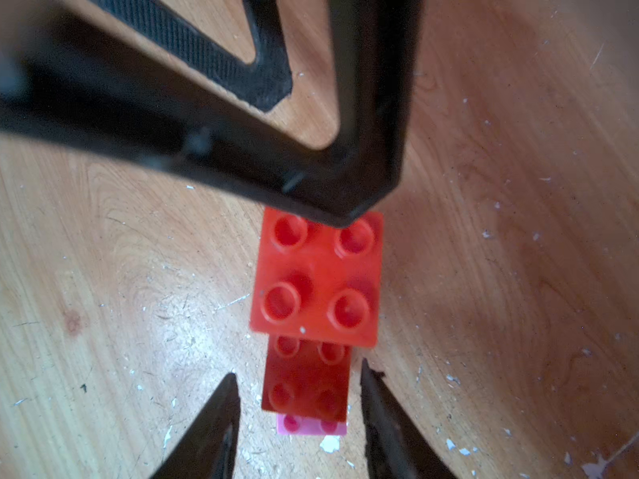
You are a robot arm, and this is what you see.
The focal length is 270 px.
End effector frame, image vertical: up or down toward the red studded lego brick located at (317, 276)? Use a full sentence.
For the jaws to point directly at the red studded lego brick located at (317, 276), the camera frame direction is up.

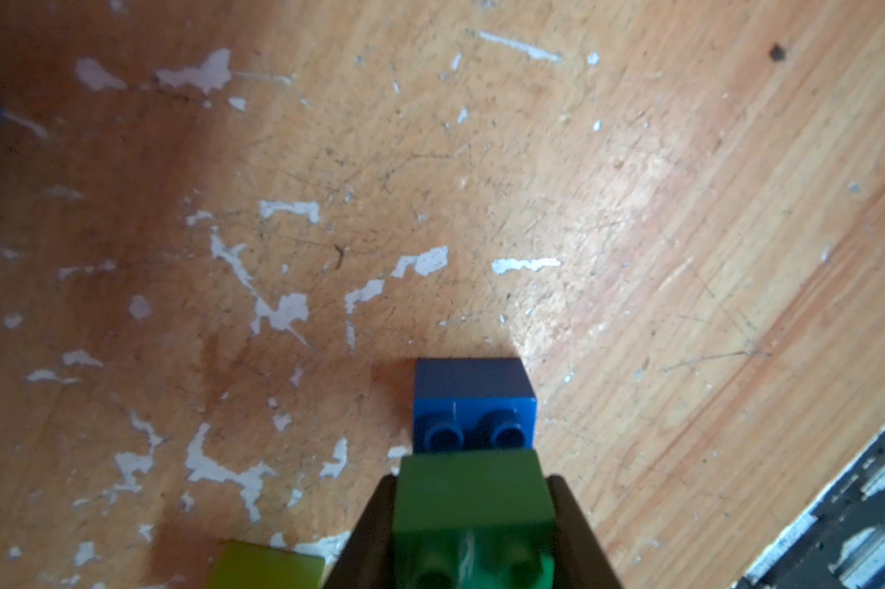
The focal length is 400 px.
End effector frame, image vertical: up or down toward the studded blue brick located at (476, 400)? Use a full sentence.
For the jaws to point directly at the studded blue brick located at (476, 400), the camera frame direction is up.

